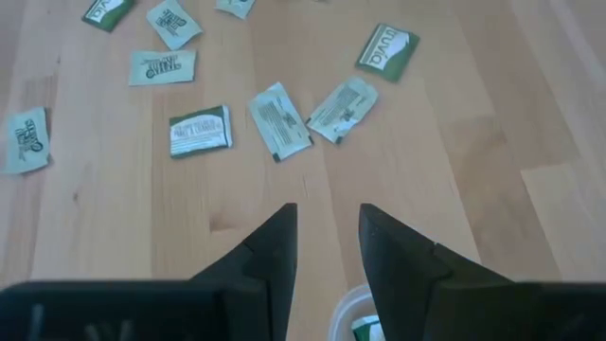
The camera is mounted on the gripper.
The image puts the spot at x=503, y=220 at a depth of 21.7 cm.
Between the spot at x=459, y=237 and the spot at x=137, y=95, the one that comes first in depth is the spot at x=459, y=237.
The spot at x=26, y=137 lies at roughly 27.1 cm from the camera.
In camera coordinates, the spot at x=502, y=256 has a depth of 21.0 cm.
